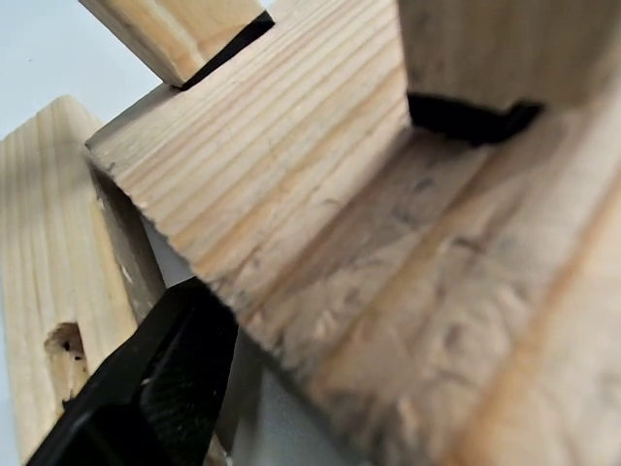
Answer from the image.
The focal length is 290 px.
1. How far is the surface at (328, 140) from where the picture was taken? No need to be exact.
0.07 m
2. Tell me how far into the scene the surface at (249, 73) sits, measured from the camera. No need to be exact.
0.10 m
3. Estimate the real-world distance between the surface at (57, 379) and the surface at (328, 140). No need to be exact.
0.10 m
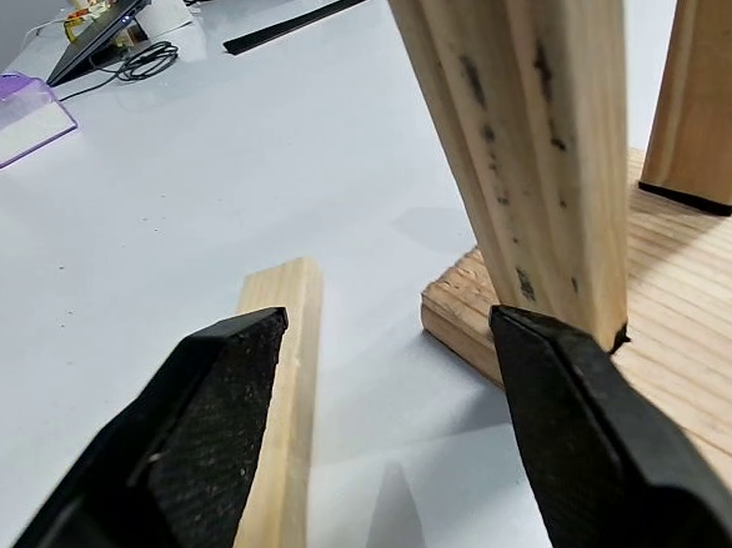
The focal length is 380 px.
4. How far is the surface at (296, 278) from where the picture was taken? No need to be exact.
0.18 m
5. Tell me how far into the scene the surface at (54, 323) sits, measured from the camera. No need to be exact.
0.23 m
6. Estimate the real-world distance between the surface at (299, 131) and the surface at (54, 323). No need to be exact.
0.23 m
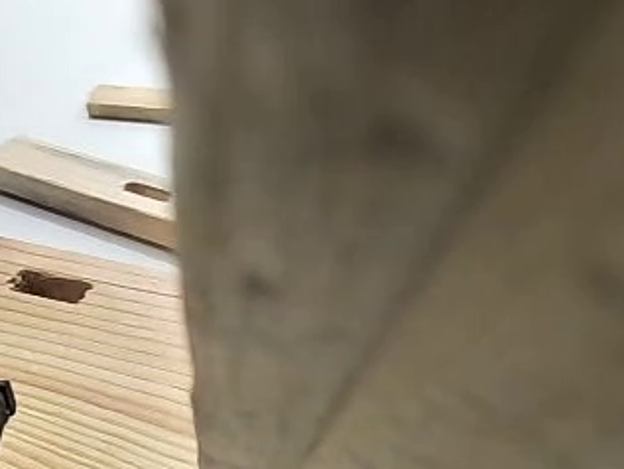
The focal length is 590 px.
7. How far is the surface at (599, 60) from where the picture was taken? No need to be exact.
0.04 m
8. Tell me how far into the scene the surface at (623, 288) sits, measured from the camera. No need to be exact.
0.05 m
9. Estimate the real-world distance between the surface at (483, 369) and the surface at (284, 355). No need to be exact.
0.02 m
